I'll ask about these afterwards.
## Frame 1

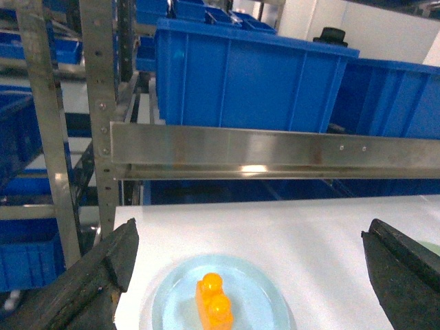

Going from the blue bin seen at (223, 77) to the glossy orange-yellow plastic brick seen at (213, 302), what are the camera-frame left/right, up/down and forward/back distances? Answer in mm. left 12; down 314; back 117
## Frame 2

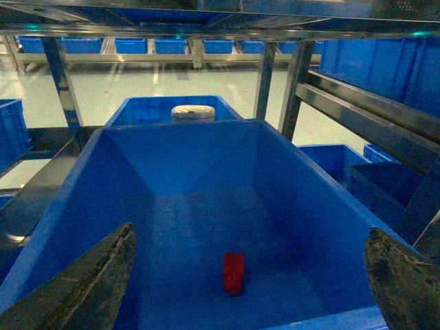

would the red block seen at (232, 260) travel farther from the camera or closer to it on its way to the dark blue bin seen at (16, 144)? farther
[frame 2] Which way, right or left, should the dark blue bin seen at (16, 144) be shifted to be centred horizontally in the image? right
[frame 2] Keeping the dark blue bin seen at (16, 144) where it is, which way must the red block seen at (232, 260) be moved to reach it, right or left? left
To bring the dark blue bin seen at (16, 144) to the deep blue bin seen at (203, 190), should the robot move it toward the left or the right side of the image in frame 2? right
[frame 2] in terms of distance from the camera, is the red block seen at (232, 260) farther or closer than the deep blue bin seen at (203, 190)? closer
